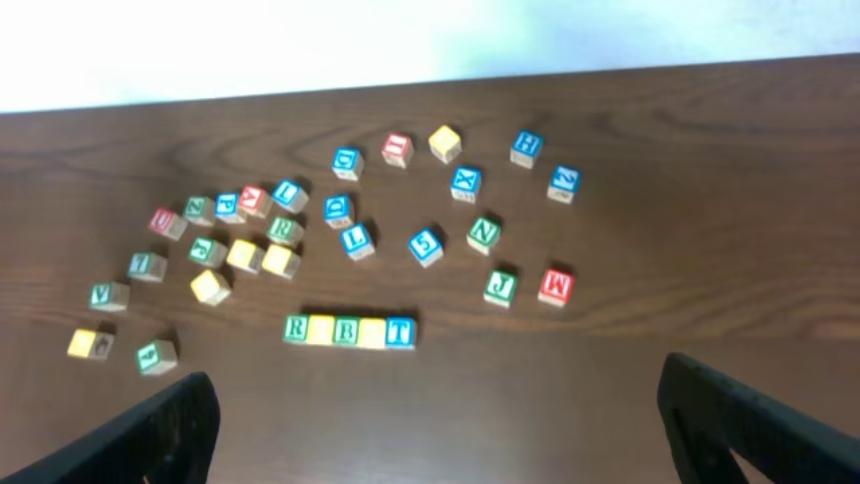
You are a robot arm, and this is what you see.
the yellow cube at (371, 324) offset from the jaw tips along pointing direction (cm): 34
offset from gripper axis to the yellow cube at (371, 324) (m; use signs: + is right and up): [-0.06, -0.22]
